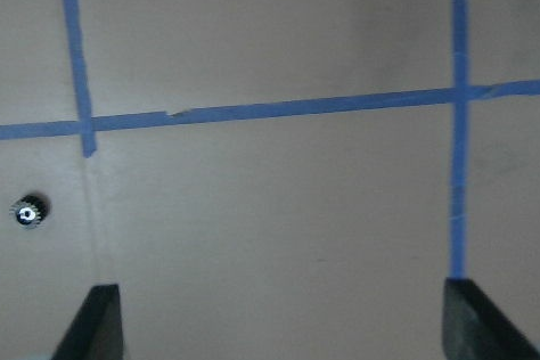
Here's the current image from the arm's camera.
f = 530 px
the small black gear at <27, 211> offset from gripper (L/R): 158 mm left.
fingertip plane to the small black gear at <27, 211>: 202 mm.
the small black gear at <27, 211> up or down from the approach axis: Down.
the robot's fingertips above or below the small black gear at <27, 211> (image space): Below.
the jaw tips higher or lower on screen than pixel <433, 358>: Higher.
